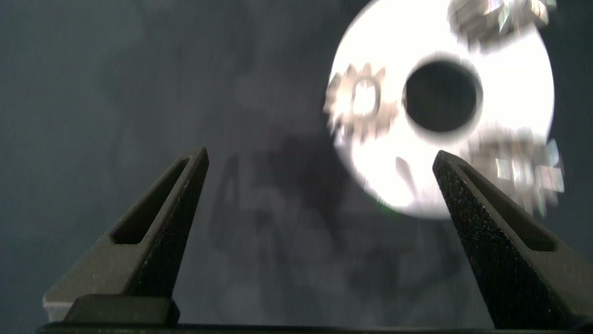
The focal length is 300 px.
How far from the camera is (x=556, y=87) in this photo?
0.614ft

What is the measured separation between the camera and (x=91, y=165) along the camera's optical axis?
183mm

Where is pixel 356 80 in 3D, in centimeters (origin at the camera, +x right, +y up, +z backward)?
(3.6, 5.1, -17.8)

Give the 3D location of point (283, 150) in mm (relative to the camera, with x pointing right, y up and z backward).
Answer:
(-8, 10, -187)

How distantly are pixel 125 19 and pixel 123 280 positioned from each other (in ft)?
0.564

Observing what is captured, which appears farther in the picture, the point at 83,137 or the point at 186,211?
the point at 83,137

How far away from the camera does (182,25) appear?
7.10 inches

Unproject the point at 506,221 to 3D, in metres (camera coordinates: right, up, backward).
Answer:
(0.063, -0.016, -0.090)

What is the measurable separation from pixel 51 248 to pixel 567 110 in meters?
0.335

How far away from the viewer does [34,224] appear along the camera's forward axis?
18.4cm

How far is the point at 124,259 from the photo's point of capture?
0.072m

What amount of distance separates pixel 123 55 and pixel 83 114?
0.043 meters

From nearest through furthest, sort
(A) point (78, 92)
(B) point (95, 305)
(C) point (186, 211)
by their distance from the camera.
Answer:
1. (B) point (95, 305)
2. (C) point (186, 211)
3. (A) point (78, 92)

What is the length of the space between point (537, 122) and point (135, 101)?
0.792ft

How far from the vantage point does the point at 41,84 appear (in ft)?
0.589

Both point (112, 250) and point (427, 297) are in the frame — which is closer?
point (112, 250)

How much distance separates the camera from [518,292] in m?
0.076

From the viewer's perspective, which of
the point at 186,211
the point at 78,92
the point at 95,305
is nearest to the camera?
the point at 95,305

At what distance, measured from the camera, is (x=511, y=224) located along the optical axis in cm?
8.8

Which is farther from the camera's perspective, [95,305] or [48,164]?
[48,164]

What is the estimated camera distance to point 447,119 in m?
0.187

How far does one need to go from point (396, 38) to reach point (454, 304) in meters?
0.174

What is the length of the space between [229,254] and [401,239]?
11.0 centimetres
